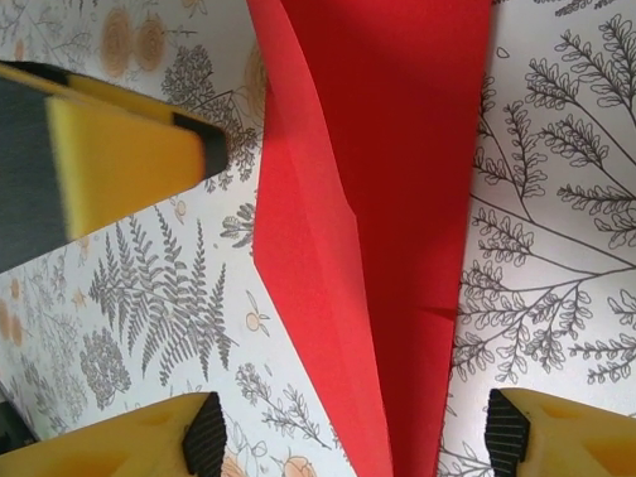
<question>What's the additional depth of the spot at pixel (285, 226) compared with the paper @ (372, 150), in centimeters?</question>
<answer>The spot at pixel (285, 226) sits deeper in the scene than the paper @ (372, 150), by 4.5 centimetres.</answer>
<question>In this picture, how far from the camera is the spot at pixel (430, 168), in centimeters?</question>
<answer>The z-distance from the camera to the spot at pixel (430, 168) is 14.3 centimetres.</answer>
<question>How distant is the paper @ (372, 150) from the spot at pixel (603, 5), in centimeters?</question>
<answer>The 3D distance between the spot at pixel (603, 5) and the paper @ (372, 150) comes to 7.1 centimetres.</answer>
